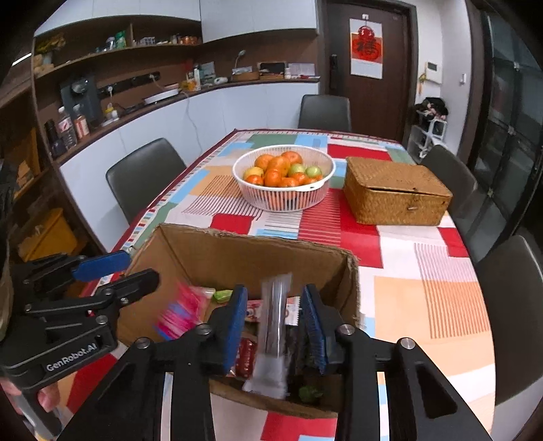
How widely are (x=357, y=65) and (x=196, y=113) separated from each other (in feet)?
5.261

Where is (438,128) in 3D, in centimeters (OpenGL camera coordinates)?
(147.6, 95.6, -127.0)

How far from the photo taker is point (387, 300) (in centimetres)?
29.6

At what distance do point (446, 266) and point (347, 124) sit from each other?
51.78 inches

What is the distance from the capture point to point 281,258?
21.3 centimetres

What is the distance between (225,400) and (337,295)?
0.202m

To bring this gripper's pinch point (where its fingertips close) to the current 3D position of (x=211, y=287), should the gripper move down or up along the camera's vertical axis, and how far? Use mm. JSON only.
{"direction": "down", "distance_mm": 47}

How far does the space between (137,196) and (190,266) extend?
63.3 cm

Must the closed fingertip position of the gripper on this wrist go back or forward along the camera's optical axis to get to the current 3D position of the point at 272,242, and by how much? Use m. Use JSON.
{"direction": "forward", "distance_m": 0.074}

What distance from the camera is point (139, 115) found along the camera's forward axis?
2.763ft

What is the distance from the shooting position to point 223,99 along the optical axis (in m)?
1.598

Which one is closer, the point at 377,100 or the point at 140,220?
the point at 140,220

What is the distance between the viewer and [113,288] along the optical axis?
3.90 inches

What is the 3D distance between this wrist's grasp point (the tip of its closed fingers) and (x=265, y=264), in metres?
0.098

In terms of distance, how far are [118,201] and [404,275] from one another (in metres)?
0.915

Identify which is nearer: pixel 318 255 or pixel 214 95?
pixel 318 255

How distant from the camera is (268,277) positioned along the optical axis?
243 mm

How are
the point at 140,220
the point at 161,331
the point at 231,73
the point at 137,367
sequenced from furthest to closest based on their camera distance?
the point at 231,73 → the point at 140,220 → the point at 161,331 → the point at 137,367

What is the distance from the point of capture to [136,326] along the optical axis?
19.1 centimetres

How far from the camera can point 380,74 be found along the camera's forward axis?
143.6 cm

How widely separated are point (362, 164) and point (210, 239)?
0.392 metres

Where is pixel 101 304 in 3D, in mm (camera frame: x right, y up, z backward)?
(-98, -40, -83)

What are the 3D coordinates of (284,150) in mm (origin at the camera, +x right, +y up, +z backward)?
(31, 253, -599)

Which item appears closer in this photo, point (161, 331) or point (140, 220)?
point (161, 331)

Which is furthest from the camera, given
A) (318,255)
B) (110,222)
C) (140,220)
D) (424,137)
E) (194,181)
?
(424,137)

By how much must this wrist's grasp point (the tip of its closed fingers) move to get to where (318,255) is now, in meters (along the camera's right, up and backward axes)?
(0.040, 0.016, -0.067)

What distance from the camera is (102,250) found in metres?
0.825
